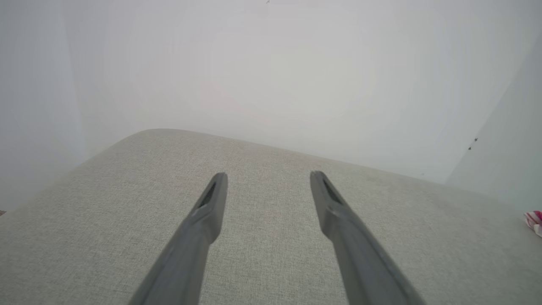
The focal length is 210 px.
Of point (473,184) and point (247,34), which lies nearer to the camera?

It looks like point (247,34) is nearer.

Report the depth value at point (44,22).

It's about 51.1 centimetres away.

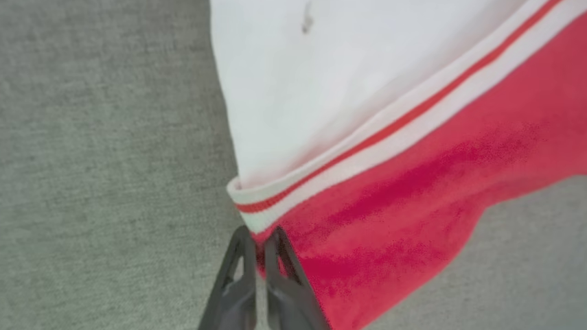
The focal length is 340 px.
Of point (517,169) and point (361,92), which lies nearer to the camera?

It looks like point (361,92) is nearer.

Report the depth value at point (138,241).

It's about 9.9 centimetres away.

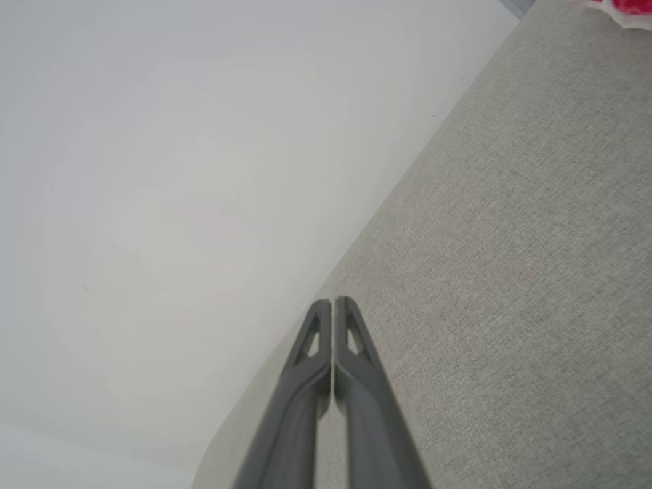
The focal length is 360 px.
Of point (188,260) and point (481,97), which lies nearer to the camera?

It looks like point (481,97) is nearer.

Report the depth value at point (480,138).

It's about 31.1 centimetres away.

